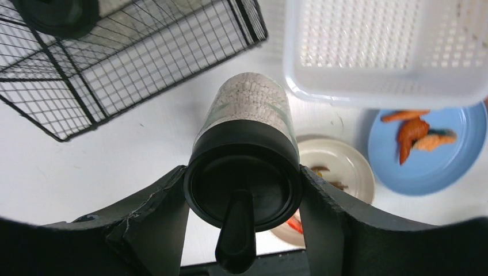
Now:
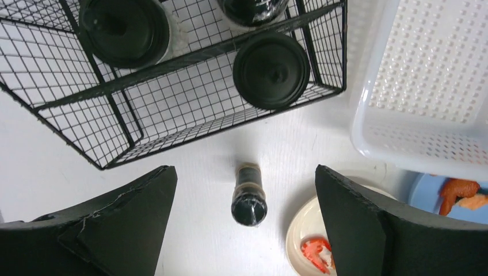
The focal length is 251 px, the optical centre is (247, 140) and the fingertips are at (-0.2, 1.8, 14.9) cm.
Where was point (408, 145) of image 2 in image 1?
[345, 87]
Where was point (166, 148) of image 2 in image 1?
[124, 109]
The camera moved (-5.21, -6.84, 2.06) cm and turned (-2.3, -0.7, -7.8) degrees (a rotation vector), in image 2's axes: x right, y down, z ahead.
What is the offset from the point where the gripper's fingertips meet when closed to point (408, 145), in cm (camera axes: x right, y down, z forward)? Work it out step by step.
Match in image 1: (345, 87)
Lens distortion: small
Corrected for the turn = (345, 87) rotated by (2.3, 0.7, 7.8) degrees = (356, 90)
Parallax in y = 90 − 145 = -55 px
Pixels from centre = 90 − 140 = -50 px
Depth = (focal length × move down − pixels from centre × move ahead) / parallax = (251 × (-6.84) − (-50) × 2.06) / (-55) = (-1716.84 − (-103)) / (-55) = -1613.84 / (-55) = 29.3 cm
Right of the camera ≈ 19.1 cm
Down from the camera ≈ 0.6 cm
From the fingertips = (right, down, depth) − fingertips = (19.1, 0.6, 29.3) − (-0.2, 1.8, 14.9) = (19.3, -1.2, 14.4) cm
Between the fingers? no
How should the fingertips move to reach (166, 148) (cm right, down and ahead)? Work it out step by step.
Match in image 1: (124, 109)
Lens distortion: small
Corrected for the turn = (124, 109) rotated by (2.3, 0.7, 7.8) degrees = (133, 83)
Parallax in y = 83 − 148 = -65 px
Pixels from centre = 83 − 140 = -57 px
Depth = (focal length × move down − pixels from centre × move ahead) / parallax = (251 × (-6.84) − (-57) × 2.06) / (-65) = (-1716.84 − (-117.42)) / (-65) = -1599.42 / (-65) = 24.6 cm
Right of the camera = (x − centre x) × depth / focal length = (166 − 247) × 24.6 / 251 = -7.9 cm
Down from the camera = (y − centre y) × depth / focal length = (148 − 140) × 24.6 / 251 = 0.8 cm
From the fingertips = (right, down, depth) − fingertips = (-7.9, 0.8, 24.6) − (-0.2, 1.8, 14.9) = (-7.7, -1.0, 9.7) cm
Between the fingers? no
